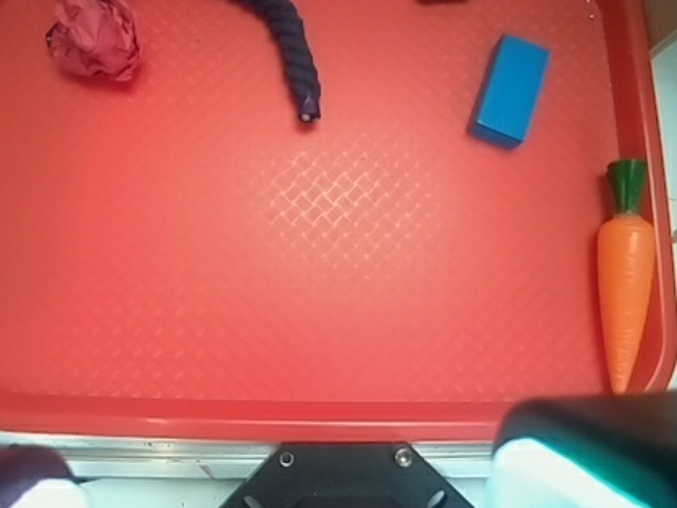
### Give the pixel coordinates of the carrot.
(x=626, y=273)

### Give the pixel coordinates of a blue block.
(x=511, y=89)

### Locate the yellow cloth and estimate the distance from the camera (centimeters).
not in this picture

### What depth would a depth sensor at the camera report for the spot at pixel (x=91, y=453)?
around 29.1 cm

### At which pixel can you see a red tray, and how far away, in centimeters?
(x=292, y=273), 30.8 cm

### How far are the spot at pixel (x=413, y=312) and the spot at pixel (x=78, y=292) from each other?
around 19.5 cm

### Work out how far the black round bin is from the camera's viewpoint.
not in frame

